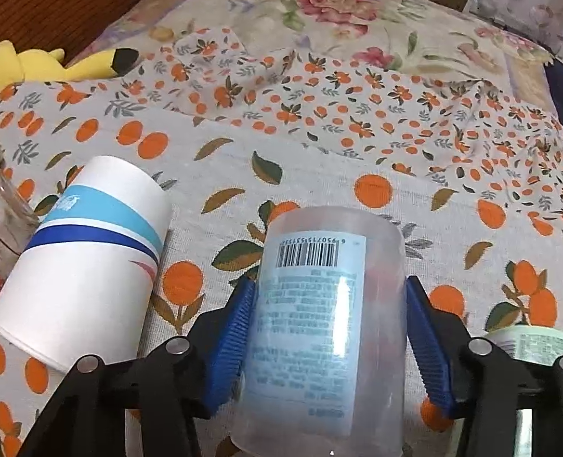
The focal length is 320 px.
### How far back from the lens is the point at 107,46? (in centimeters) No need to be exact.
That's 61 cm.

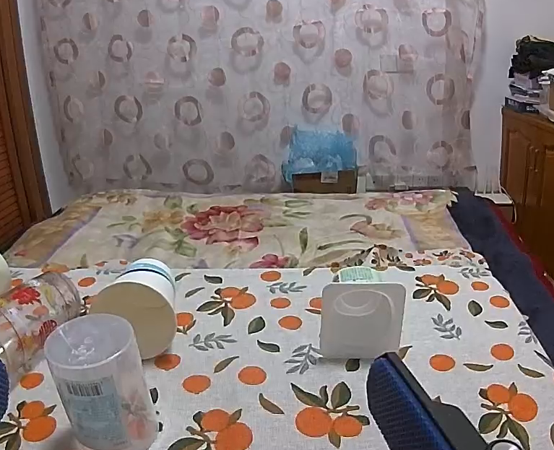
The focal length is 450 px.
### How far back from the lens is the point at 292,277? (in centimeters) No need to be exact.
That's 46 cm.

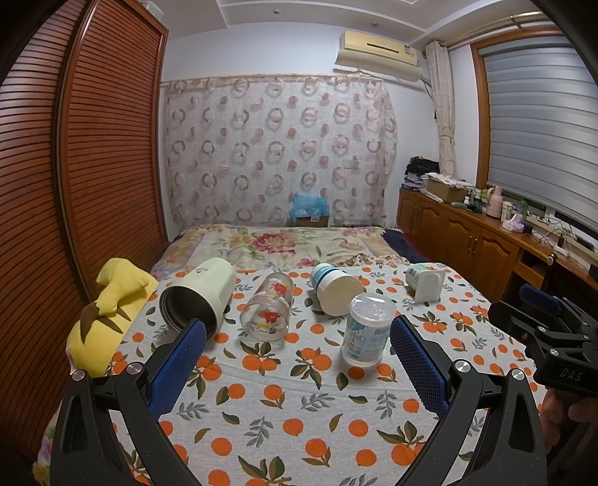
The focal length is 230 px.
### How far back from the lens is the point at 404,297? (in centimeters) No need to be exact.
That's 40 cm.

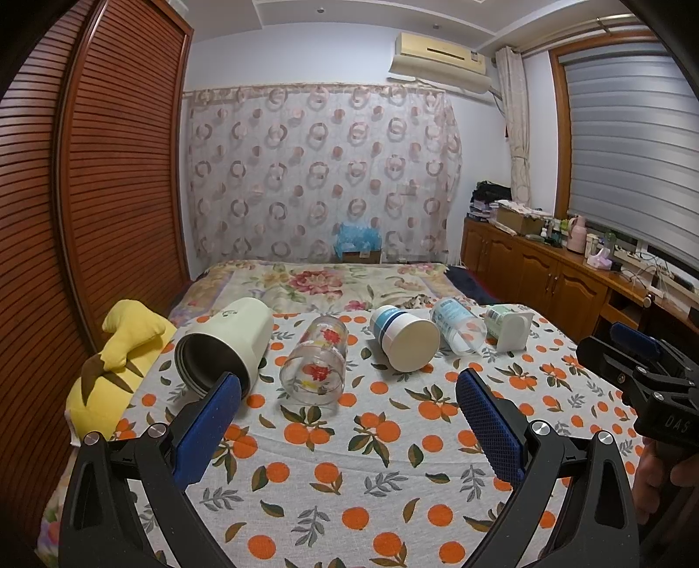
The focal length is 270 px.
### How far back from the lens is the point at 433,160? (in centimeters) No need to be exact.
That's 195 cm.

